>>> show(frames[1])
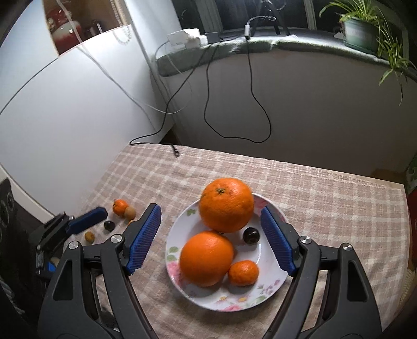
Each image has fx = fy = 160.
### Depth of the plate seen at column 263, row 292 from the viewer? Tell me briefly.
It's about 14.1 cm away.

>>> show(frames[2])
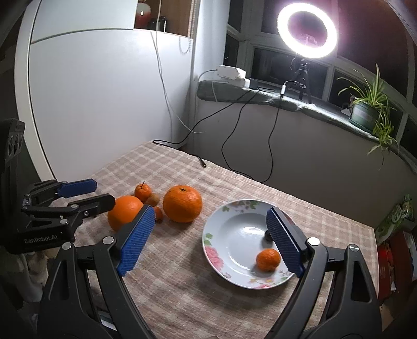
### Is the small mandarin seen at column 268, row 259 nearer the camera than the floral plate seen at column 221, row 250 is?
yes

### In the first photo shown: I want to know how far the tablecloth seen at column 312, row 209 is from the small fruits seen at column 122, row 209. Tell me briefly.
It comes to 36.4 cm.

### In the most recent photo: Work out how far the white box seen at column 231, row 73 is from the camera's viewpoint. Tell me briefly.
The camera is 55.7 cm from the white box seen at column 231, row 73.

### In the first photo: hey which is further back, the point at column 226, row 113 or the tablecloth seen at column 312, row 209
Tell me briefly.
I think the point at column 226, row 113.

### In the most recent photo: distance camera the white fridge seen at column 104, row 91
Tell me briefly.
Looks like 33.7 cm.

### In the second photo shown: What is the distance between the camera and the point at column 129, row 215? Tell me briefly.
It's about 23.3 cm away.

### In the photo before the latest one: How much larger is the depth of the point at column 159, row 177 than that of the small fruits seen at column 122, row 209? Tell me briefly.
The point at column 159, row 177 sits 5.6 cm further back.

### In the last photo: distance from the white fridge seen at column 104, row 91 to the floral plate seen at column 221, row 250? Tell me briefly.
Roughly 47.0 cm.

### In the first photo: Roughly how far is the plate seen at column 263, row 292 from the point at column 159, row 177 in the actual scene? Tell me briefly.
I'd say 30.3 cm.

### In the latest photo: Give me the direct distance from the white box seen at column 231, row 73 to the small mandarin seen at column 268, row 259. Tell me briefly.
~61.6 cm

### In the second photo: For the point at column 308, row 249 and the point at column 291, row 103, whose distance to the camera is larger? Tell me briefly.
It would be the point at column 291, row 103.

